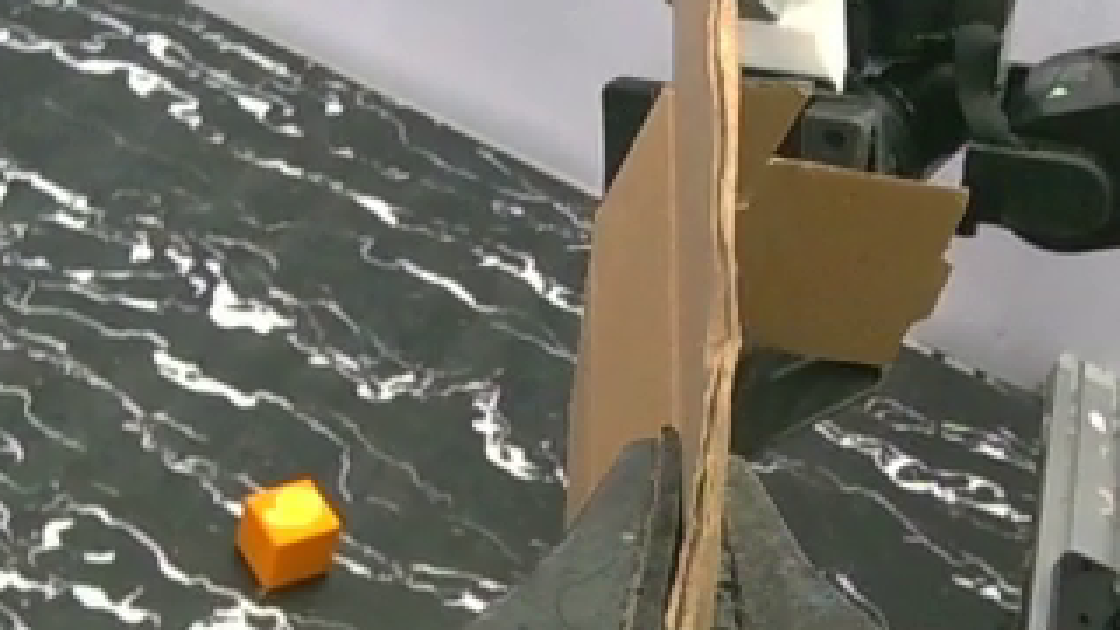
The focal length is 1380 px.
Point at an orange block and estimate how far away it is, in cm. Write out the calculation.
Location: (292, 530)
Opposite edges: (239, 551), (339, 518)
Span in the image = √((339 − 239)² + (551 − 518)²) = 105 px
Actual span ≈ 4.2 cm
Distance from the camera = focal length × actual span / span in the image = 1380 × 4.2 / 105 = 55.2 cm
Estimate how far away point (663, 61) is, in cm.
86.2
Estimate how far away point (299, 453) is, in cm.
61.2
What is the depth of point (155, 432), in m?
0.593
